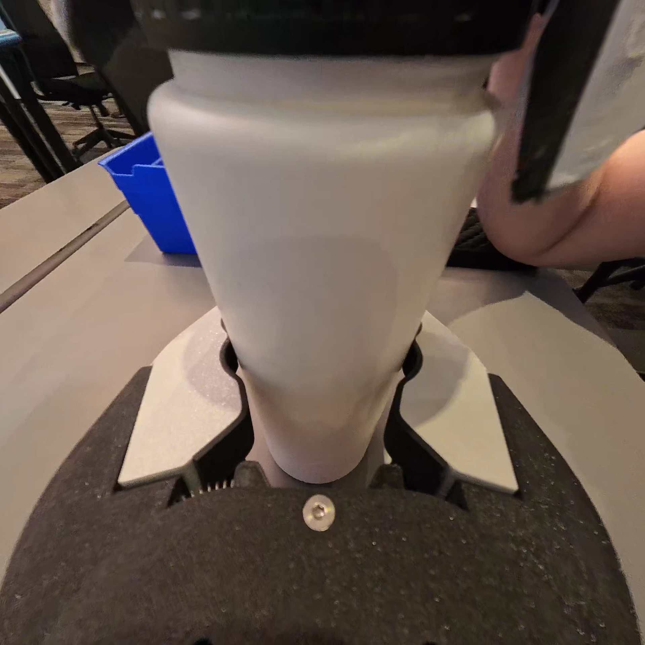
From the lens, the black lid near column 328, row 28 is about 32 mm away.
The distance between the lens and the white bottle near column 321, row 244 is 51 mm.
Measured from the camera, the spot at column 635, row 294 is 1358 mm away.
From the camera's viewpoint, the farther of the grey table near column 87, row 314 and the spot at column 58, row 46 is the spot at column 58, row 46.
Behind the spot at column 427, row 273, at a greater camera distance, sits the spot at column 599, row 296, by 1280 mm.
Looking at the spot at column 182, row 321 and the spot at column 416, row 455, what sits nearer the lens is the spot at column 416, row 455.
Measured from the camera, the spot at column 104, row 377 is 216 mm away.
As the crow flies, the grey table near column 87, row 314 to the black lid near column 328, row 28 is 324 mm.
